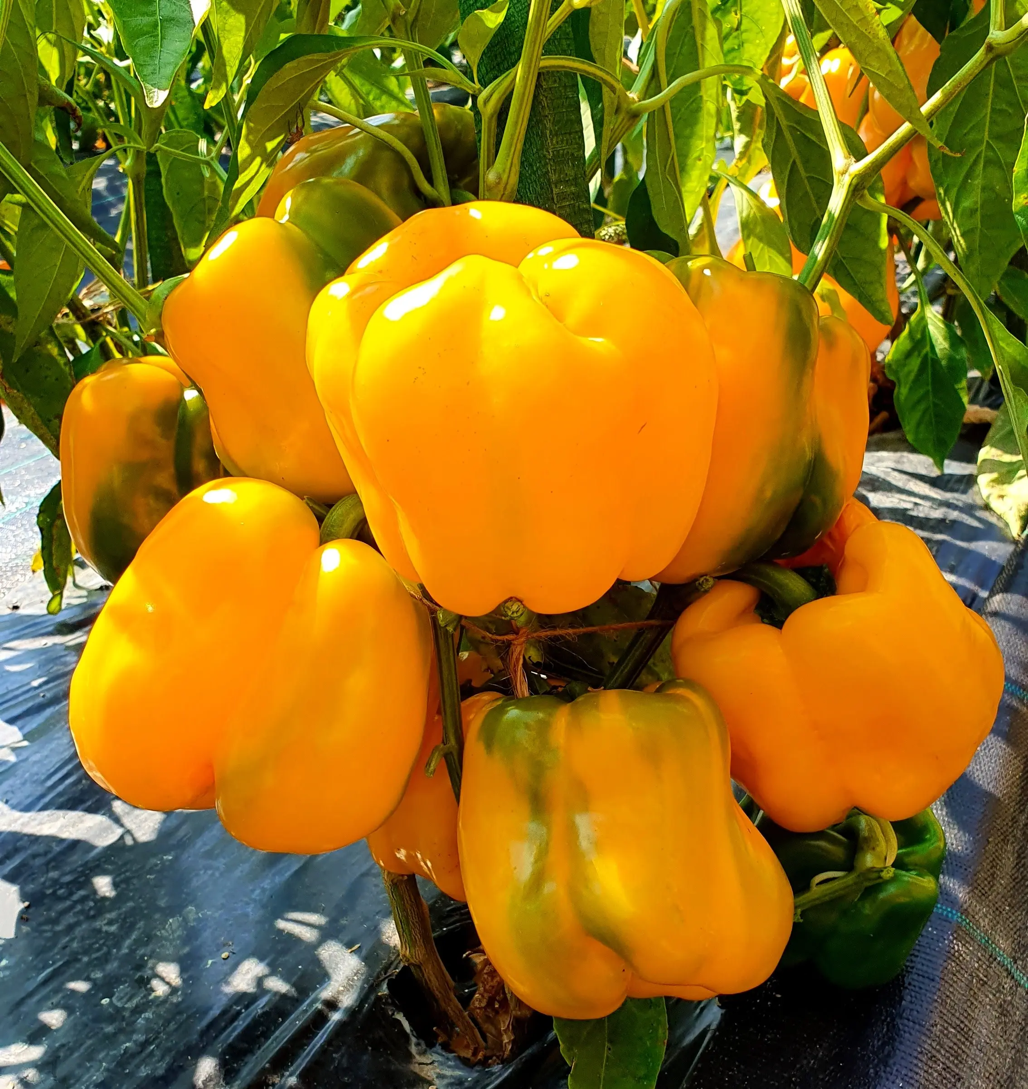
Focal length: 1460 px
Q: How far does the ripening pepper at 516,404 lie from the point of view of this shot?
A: 32 centimeters
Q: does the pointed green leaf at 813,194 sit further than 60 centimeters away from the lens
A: No
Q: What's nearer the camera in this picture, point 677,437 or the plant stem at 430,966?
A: Point 677,437
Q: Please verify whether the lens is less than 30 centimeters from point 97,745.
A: No
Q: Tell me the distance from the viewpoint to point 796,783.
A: 39 centimeters
